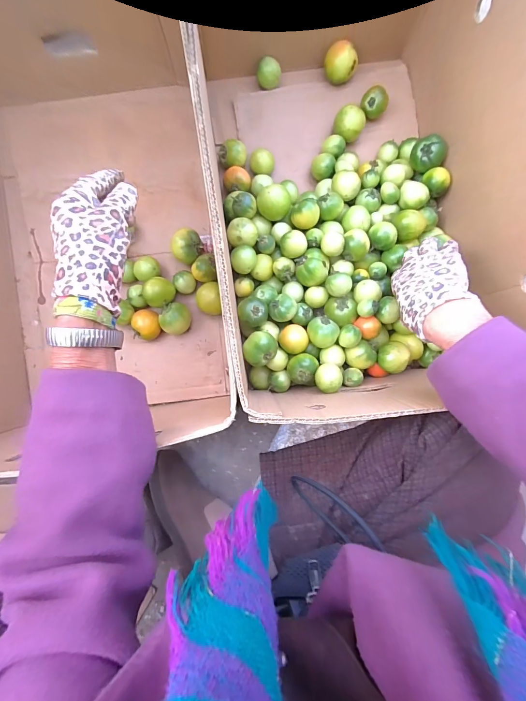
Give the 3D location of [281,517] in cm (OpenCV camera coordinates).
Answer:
(2.2, 19.9, 38.3)

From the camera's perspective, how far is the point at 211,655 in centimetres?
12.3

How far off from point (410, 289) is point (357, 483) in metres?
0.232

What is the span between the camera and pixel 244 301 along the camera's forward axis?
0.433 metres

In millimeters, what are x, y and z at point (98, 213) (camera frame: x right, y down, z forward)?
(-135, -112, 263)

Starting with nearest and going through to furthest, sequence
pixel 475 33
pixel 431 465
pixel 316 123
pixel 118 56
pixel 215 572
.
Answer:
1. pixel 215 572
2. pixel 431 465
3. pixel 475 33
4. pixel 316 123
5. pixel 118 56

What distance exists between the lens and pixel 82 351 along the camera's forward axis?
0.837ft

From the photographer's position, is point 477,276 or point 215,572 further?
point 477,276

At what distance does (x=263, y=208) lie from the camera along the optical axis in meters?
0.448

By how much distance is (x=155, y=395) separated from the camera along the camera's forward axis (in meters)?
0.490

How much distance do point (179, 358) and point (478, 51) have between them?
0.562 meters

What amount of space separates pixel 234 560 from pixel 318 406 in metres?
0.215

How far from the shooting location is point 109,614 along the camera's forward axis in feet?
0.671

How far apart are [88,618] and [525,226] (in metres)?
0.531

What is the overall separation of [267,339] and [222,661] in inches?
12.62

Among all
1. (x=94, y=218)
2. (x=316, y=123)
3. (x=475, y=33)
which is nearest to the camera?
(x=94, y=218)

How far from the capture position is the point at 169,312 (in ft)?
1.530

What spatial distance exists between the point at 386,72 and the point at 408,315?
17.69 inches

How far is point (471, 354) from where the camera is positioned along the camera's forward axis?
27.8 centimetres

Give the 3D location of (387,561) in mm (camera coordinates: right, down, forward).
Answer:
(78, 132, 202)

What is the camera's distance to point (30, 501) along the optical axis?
23.3 centimetres

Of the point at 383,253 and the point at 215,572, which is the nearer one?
the point at 215,572

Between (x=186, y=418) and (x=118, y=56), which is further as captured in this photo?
(x=118, y=56)
